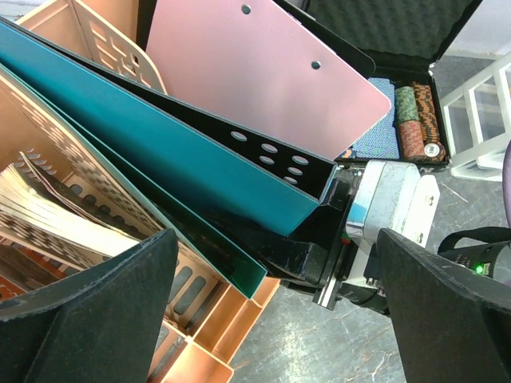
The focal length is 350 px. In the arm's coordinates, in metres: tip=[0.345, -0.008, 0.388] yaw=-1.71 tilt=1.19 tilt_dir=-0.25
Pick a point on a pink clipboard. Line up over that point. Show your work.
Pink clipboard: pixel (234, 53)
Spot straight below the gripper: (210, 278)
Gap right in the image ≈ -0.009 m (as if seen from straight overhead; perspective puts the point's pixel right of the landing spot)
Gap up in the image ≈ 0.185 m
Image right, in the arm's axes = (cos(yaw), sin(yaw)) = (cos(-1.71), sin(-1.71)) = (-0.139, -0.990)
Image up, in the arm's axes = (-sin(yaw), cos(yaw)) = (0.990, -0.139)
Move = gap right × image right + gap up × image up = -0.009 × (-0.139, -0.990) + 0.185 × (0.990, -0.139) = (0.184, -0.017) m
Goal = tip + move = (0.345, -0.008) + (0.184, -0.017) = (0.529, -0.025) m
Length of the move = √(0.184² + (-0.017)²) = 0.185 m
Lined up to begin with (within 0.02 m)? 0.185 ≥ 0.02, so no
